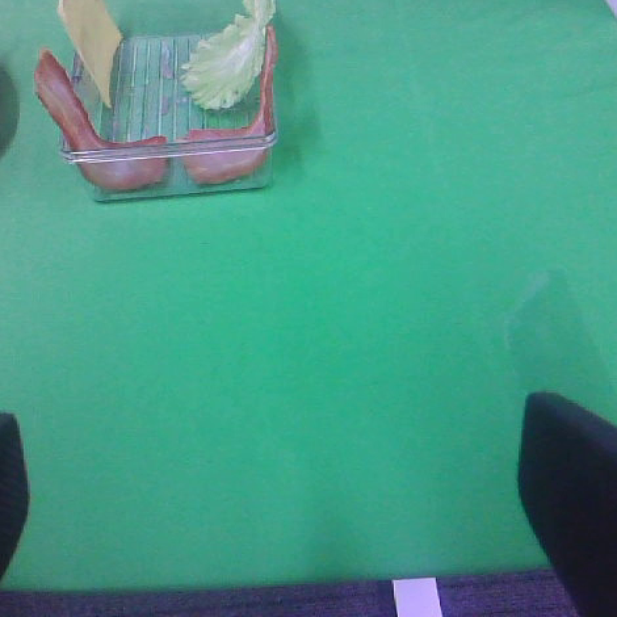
the cheese slice left or right of hand: Left.
end effector lateral offset to the bacon at <54, 88>: Left 4.6 in.
fingertip plane to the bacon at <54, 88>: 12.2 in.
